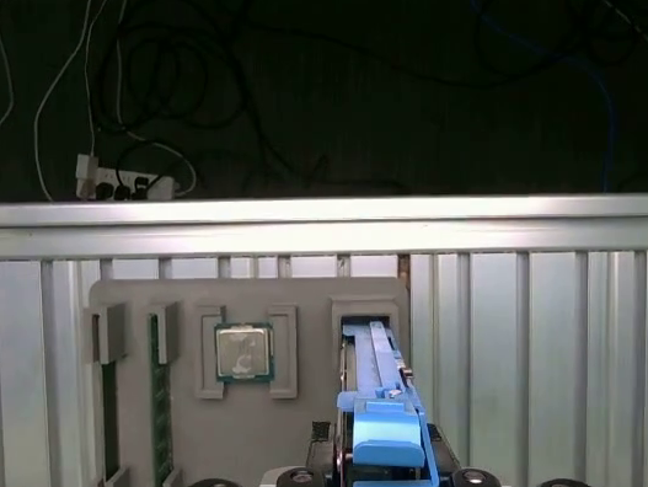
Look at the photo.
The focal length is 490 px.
Query: Please compare the surface at 521,235 and the surface at 171,76 and say which is nearer to the camera.
A) the surface at 171,76
B) the surface at 521,235
Result: B
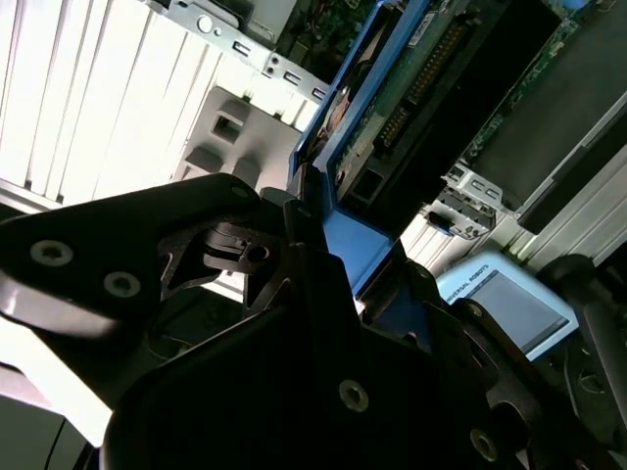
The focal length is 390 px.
Query: Please compare the surface at 184,137 and the surface at 478,336 and say which is nearer to the camera.
A) the surface at 184,137
B) the surface at 478,336
Result: B
